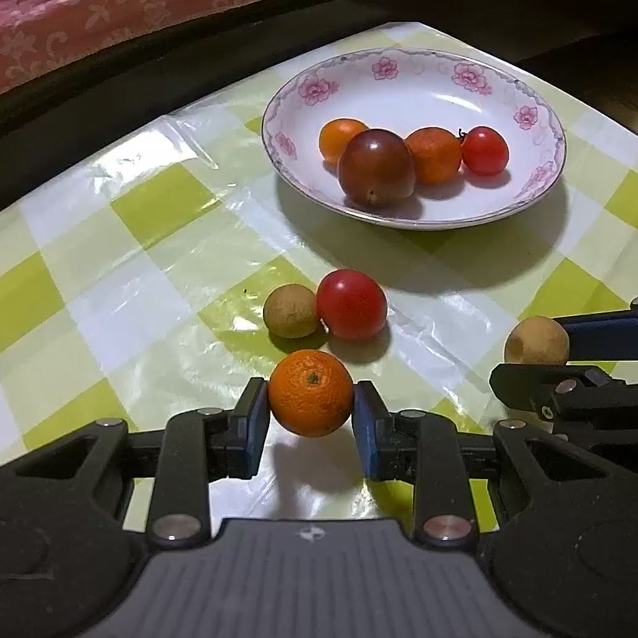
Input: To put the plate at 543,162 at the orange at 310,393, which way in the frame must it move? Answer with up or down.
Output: Down
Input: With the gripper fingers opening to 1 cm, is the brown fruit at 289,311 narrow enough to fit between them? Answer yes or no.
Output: No
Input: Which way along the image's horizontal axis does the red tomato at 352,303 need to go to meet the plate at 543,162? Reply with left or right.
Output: Right
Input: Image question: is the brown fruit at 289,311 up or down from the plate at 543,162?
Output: Down
